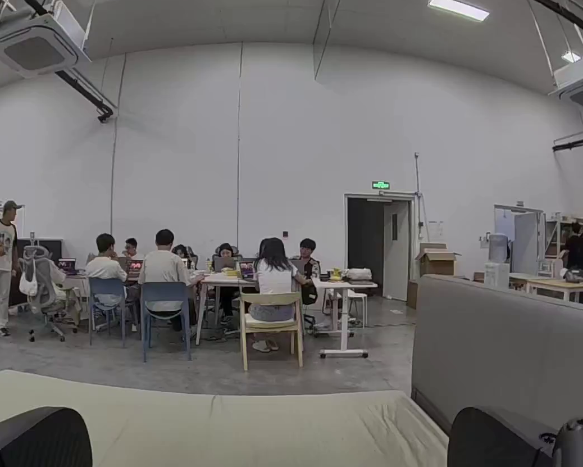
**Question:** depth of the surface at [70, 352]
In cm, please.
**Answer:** Its depth is about 271.2 centimeters.

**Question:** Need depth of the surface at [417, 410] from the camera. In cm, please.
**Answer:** 103.9 centimeters, roughly.

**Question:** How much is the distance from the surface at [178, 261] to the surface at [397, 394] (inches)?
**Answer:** Estimated: 98.3 inches.

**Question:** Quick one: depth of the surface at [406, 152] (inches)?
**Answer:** Roughly 251.4 inches.

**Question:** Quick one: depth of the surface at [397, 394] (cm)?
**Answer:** Estimated at 120.1 centimeters.

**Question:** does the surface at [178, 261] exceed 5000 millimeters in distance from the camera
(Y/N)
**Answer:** N.

